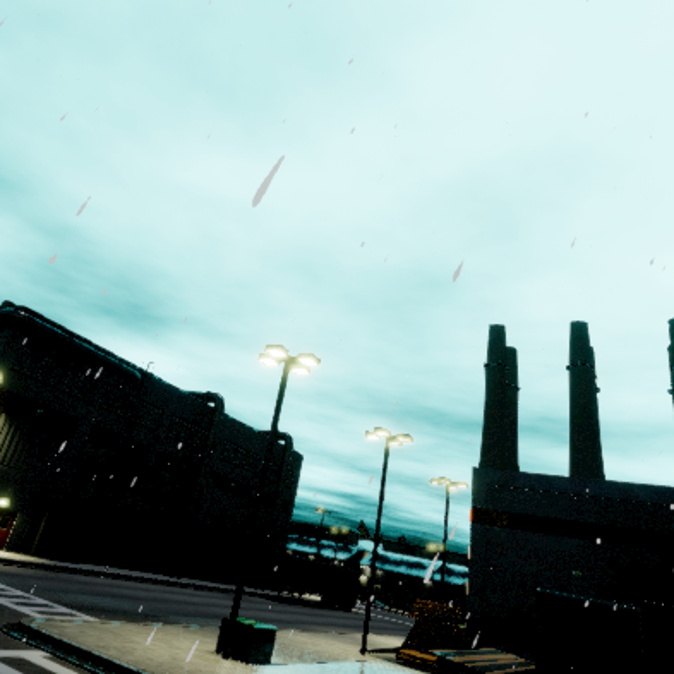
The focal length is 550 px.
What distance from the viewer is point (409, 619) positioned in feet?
244

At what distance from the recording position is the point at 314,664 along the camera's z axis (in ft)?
68.6

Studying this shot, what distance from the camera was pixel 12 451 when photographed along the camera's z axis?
119 feet

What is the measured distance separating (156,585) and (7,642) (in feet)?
91.3

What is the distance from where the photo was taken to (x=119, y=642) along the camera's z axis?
53.7ft

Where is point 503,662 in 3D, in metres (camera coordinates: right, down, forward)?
(5.90, 11.79, 22.14)

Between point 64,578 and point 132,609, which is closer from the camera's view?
point 132,609

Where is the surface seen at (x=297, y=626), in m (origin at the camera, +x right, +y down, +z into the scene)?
(-2.65, 17.17, 34.89)

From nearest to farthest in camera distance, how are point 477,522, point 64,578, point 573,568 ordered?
point 64,578 → point 573,568 → point 477,522

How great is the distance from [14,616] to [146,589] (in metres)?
19.7

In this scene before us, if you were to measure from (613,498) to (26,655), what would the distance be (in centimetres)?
3143

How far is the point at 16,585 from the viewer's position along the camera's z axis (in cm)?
2437

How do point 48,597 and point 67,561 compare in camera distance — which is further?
point 67,561

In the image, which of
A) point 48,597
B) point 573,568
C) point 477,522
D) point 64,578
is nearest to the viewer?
point 48,597

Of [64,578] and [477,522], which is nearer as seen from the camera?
[64,578]

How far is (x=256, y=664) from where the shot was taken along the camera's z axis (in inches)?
706

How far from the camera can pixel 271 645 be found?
1883 centimetres

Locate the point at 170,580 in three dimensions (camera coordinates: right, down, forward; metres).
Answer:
(-13.23, 18.68, 43.89)

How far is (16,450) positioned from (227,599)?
18773mm

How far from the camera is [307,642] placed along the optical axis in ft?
86.8

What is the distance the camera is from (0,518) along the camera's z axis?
35.6 metres

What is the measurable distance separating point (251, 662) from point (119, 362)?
29.7m

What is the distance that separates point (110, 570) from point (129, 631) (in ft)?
82.6
